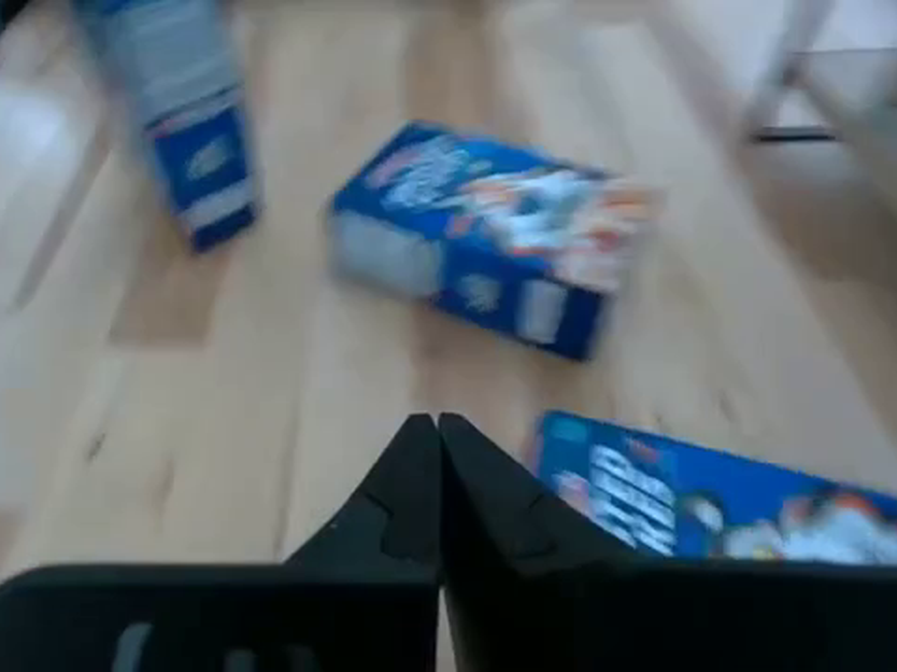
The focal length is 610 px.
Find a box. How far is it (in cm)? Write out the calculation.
Position in the image: (490, 230)
Opposite edges: (353, 177), (622, 278)
Size in the image = √((622 - 353)² + (278 - 177)²) = 287 px
Real size ≈ 12.0 cm
Depth = focal length · real size / size in the image = 610 · 12.0 / 287 = 25.5 cm
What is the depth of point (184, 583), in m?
0.033
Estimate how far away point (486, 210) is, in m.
0.246
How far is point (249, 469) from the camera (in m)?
0.222
